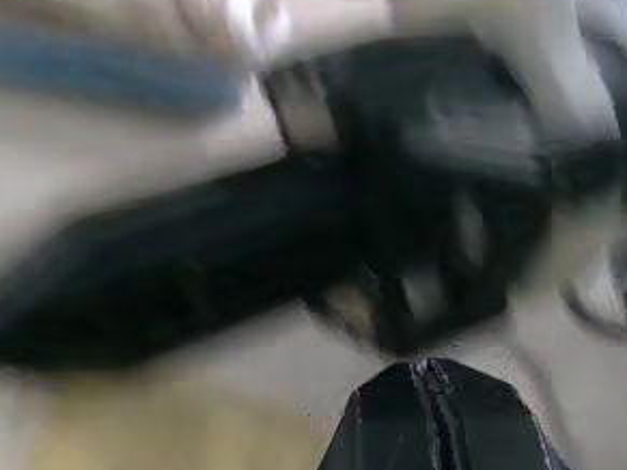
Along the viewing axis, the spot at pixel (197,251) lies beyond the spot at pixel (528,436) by 65 mm.
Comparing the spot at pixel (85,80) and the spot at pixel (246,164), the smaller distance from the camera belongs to the spot at pixel (246,164).
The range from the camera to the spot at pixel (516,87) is 152 mm.
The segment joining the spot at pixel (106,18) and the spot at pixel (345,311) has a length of 210 mm.
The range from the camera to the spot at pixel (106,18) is 329 mm.
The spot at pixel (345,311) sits 162 mm from the camera.
